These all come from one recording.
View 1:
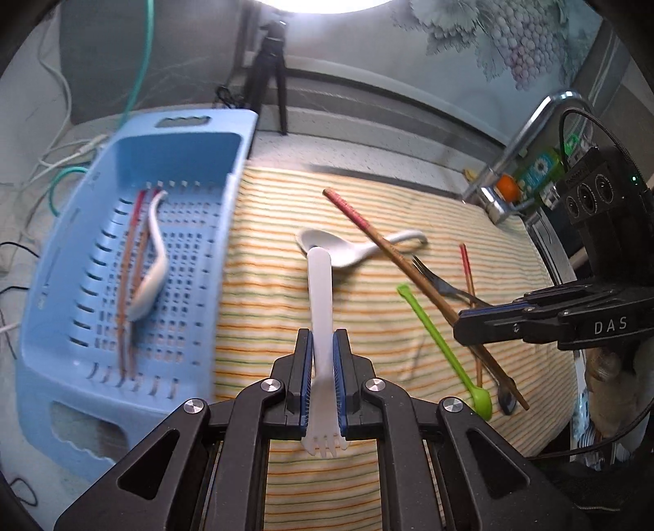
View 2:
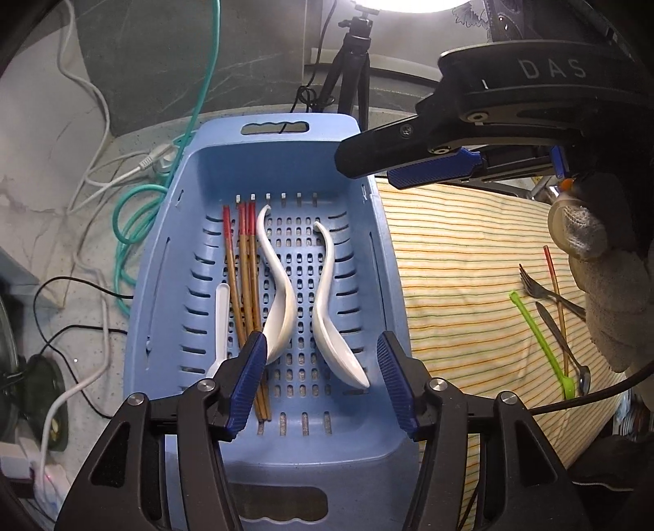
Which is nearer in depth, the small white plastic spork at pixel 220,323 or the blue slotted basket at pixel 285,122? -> Going with the small white plastic spork.
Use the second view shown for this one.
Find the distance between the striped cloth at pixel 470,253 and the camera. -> Approximately 23.4 cm.
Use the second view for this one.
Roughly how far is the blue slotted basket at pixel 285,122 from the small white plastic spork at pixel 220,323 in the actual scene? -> Approximately 21.7 cm.
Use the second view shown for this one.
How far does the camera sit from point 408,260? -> It's 22.1 cm away.
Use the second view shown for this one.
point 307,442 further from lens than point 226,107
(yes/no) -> No
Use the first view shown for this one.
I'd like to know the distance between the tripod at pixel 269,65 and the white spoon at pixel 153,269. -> Estimated: 28.0 cm.
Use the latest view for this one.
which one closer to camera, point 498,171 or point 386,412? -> Point 498,171 sits closer.
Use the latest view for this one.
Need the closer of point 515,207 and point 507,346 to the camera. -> Point 507,346 is nearer the lens.
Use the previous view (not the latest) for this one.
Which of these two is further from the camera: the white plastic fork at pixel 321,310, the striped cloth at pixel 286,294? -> The striped cloth.
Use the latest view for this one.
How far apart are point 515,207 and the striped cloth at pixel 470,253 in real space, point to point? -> I'd say 15.3 cm.
